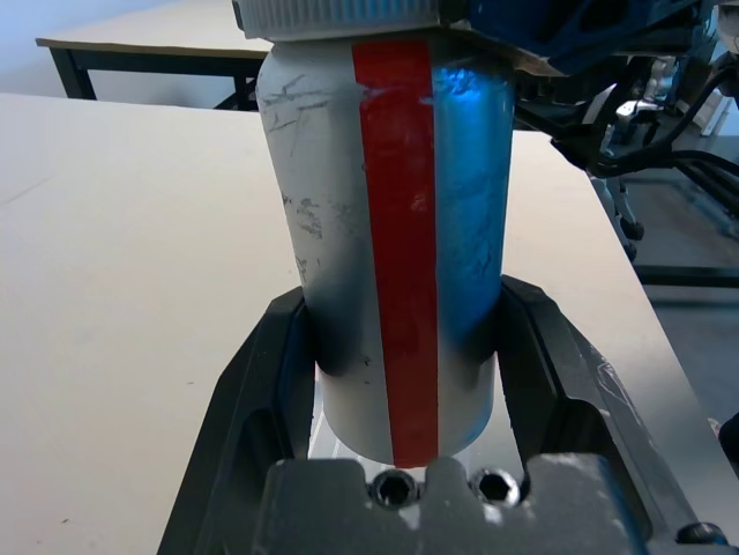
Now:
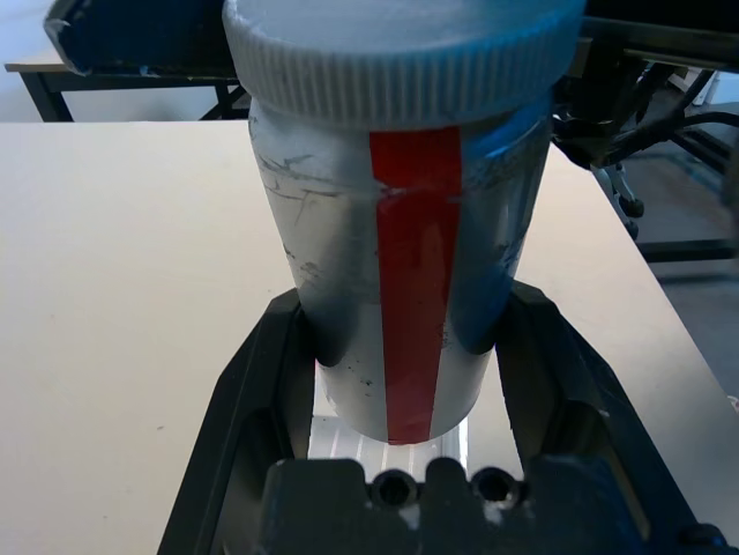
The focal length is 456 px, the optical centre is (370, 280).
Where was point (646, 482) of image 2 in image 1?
on the gripper
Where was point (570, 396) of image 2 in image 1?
on the gripper
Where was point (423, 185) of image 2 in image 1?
moved
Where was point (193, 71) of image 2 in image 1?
moved
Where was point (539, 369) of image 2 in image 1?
on the gripper
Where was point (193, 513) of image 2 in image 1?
on the gripper
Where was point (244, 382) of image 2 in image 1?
on the gripper
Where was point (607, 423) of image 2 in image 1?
on the gripper
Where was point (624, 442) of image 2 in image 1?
on the gripper
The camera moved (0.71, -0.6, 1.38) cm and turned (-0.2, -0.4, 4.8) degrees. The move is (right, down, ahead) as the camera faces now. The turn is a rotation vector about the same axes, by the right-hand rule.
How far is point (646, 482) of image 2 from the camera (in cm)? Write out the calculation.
Match in image 1: it moves with the camera, so can't triangulate
Depth by eye ≈ 6.5 cm
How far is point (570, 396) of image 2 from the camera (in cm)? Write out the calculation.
Match in image 1: it moves with the camera, so can't triangulate
Depth by eye ≈ 7.7 cm
